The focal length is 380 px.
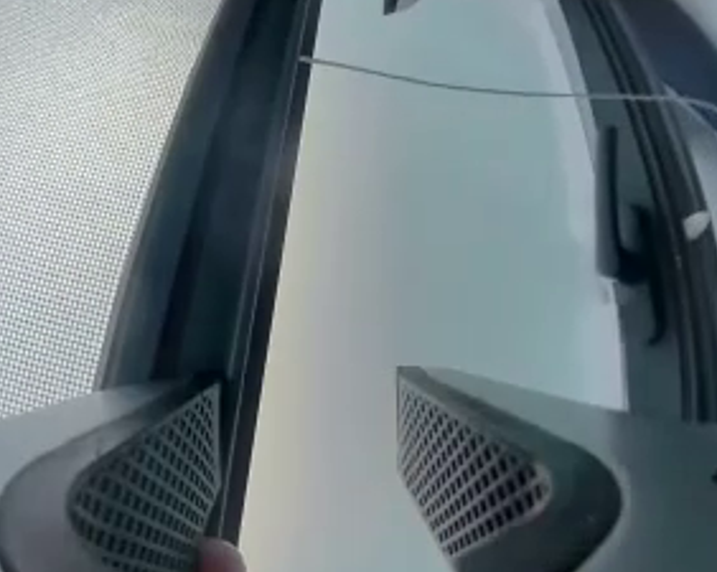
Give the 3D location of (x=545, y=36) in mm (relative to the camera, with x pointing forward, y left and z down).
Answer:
(375, -231, -280)

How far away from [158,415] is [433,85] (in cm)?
29.0

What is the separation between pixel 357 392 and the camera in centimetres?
20.5

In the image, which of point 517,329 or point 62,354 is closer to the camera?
point 62,354

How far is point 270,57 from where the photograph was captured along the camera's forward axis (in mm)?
130

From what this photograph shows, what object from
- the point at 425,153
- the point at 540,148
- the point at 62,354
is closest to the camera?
the point at 62,354

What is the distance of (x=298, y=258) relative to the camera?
0.204 m

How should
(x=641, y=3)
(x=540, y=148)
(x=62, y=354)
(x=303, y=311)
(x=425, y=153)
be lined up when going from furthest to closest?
(x=641, y=3)
(x=540, y=148)
(x=425, y=153)
(x=303, y=311)
(x=62, y=354)

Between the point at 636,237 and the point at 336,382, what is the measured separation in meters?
0.272

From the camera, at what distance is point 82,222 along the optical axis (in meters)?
0.157

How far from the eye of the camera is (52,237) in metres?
0.149

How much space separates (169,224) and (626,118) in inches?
16.49

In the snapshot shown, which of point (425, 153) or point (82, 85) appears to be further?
point (425, 153)

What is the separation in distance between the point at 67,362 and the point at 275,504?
116mm

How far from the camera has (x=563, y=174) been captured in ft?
1.056

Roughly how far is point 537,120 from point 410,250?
0.208 m

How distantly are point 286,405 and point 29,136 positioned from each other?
193mm

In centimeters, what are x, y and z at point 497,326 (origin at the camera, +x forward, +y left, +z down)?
(25.4, -9.0, 2.8)

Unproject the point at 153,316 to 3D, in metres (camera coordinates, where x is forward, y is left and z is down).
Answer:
(0.108, 0.061, 0.011)

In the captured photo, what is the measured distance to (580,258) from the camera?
0.307 m

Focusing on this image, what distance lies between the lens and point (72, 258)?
0.502 feet

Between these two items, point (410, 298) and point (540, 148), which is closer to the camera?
point (410, 298)

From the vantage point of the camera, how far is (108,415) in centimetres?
7.6
